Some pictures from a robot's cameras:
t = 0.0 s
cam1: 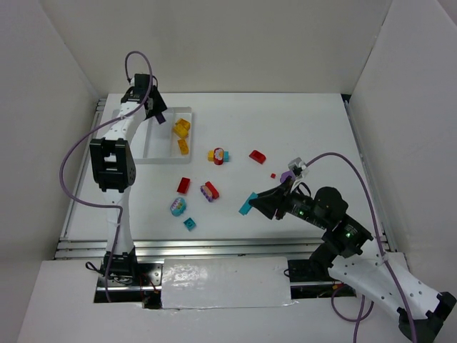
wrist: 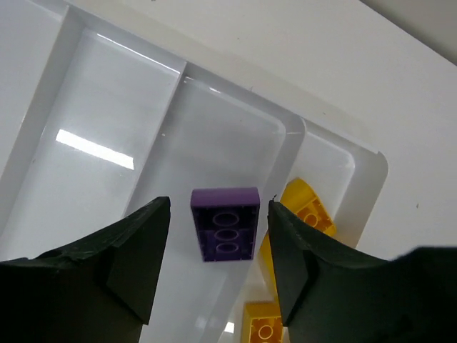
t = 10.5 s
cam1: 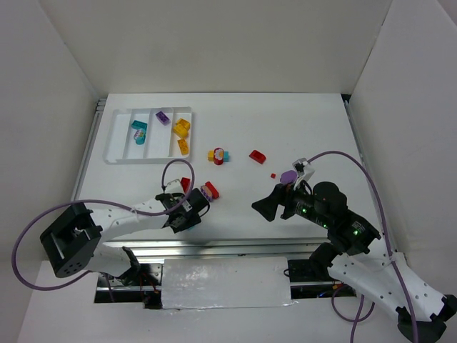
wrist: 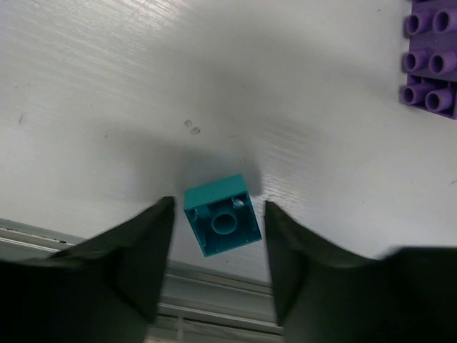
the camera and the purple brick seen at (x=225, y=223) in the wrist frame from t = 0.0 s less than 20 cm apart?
Yes
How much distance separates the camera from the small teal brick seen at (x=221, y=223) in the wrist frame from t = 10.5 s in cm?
14.3 cm
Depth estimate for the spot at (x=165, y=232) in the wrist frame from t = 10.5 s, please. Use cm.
12.0 cm
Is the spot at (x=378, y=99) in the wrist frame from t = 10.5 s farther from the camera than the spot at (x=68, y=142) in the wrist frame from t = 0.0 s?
No
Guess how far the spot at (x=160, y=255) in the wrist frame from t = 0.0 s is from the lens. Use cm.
13.2 cm
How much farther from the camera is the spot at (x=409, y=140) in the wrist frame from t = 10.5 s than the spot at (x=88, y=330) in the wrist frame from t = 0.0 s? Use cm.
8.7 cm
